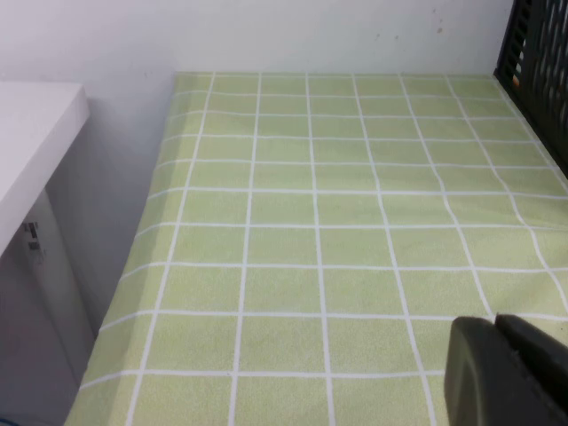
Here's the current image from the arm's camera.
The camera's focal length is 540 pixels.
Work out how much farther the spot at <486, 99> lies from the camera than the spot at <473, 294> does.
about 21.7 cm
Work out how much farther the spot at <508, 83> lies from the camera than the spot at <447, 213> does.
about 16.7 cm
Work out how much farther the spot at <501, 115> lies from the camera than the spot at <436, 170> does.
about 8.1 cm
